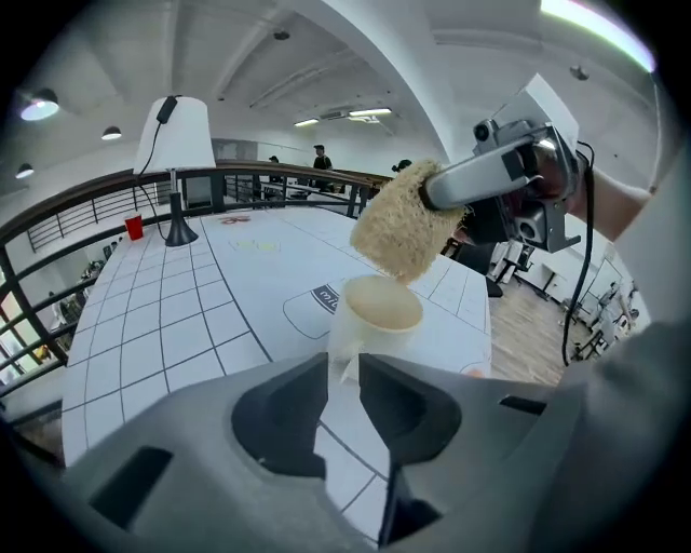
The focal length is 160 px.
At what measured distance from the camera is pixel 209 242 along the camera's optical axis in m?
0.341

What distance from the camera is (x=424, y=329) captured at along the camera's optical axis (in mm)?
246

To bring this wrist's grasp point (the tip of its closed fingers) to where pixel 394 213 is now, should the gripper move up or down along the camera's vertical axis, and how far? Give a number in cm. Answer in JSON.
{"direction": "up", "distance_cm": 9.7}

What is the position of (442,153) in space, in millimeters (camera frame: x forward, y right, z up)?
(2223, 1688, 2144)

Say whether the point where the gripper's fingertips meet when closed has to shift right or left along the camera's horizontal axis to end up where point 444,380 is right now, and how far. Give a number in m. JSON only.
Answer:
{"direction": "right", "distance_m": 0.035}

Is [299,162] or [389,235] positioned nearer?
[389,235]

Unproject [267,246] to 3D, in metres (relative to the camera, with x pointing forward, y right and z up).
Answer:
(0.383, -0.196, 0.073)

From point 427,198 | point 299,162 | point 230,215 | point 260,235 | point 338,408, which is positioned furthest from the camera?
point 299,162

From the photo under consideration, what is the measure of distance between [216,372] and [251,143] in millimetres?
4374

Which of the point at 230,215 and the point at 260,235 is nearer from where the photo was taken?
the point at 260,235

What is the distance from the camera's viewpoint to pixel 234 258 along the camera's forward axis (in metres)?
0.311

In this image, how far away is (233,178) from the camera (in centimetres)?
247.0

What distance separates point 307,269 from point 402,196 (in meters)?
0.266

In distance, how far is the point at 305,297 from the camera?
0.265 m

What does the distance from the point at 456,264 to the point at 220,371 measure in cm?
71.5

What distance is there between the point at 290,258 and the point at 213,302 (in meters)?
0.190

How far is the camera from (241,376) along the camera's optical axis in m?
0.062

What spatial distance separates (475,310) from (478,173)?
1.161ft

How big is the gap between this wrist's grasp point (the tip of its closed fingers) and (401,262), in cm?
7.3

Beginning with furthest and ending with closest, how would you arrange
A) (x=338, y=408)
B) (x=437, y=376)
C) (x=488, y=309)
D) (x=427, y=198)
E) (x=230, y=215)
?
(x=230, y=215), (x=488, y=309), (x=338, y=408), (x=427, y=198), (x=437, y=376)

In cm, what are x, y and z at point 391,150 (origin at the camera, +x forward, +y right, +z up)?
(284.0, 94.6, 260.4)

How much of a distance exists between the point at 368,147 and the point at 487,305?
12.714ft

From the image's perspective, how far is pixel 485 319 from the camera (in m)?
0.294

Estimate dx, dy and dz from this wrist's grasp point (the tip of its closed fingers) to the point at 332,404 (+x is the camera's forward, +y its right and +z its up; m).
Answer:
(0.030, -0.022, -0.077)

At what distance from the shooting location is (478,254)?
1.250 meters

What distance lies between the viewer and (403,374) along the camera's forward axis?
0.237ft

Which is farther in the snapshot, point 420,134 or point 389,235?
point 420,134
